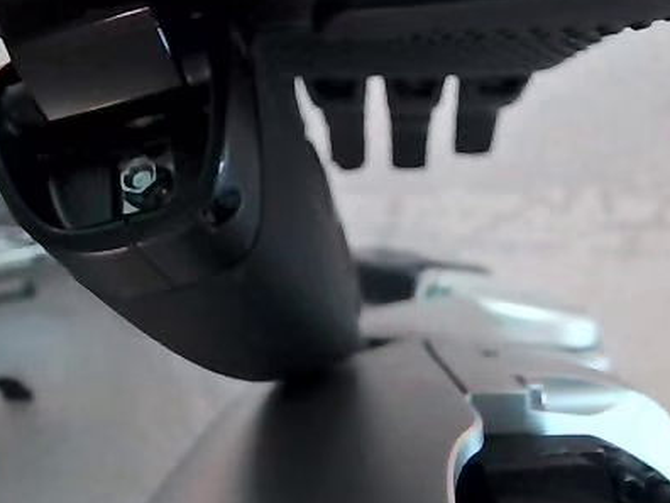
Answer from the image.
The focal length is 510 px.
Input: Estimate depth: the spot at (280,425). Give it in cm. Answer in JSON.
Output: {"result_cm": 10.6}
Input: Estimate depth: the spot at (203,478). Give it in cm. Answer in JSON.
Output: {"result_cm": 10.3}
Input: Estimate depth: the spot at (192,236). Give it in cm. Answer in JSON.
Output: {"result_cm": 6.7}
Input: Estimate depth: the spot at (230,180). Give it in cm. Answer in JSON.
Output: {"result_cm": 6.6}
